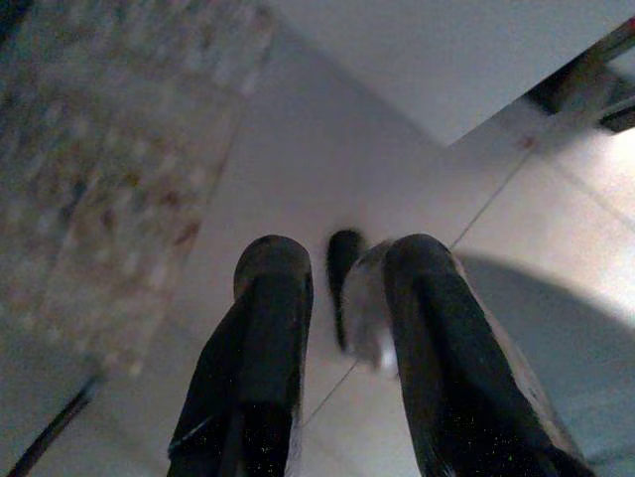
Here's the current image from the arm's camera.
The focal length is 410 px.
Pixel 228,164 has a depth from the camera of 0.63m.
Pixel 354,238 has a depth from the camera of 0.61m.
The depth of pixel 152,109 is 0.62m.
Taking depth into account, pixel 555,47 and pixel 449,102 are 0.19m apart.
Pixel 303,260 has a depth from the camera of 0.08m.
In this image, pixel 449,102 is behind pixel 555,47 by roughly 0.18m.
